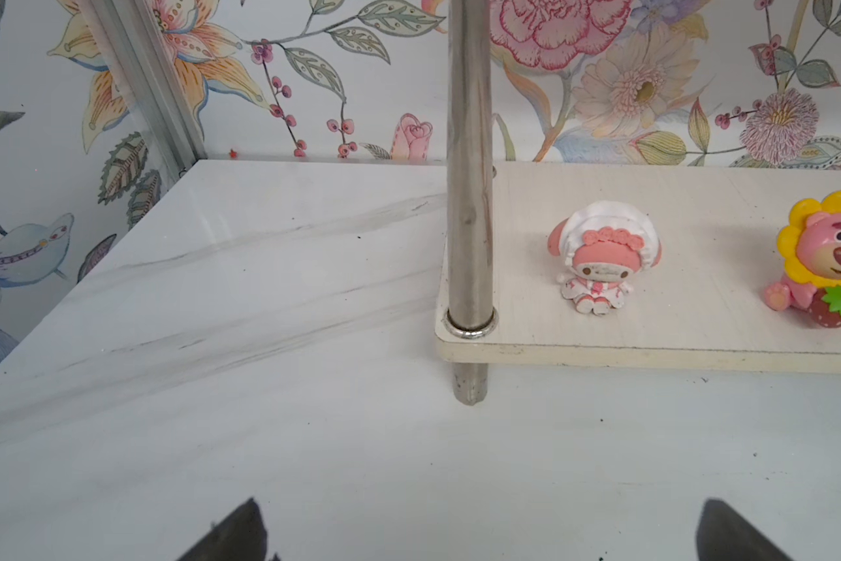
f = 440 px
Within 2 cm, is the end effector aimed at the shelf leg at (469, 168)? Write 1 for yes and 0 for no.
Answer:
0
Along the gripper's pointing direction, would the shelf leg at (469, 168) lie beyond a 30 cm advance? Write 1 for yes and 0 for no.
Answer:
0
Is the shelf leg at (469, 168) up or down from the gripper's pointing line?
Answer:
up
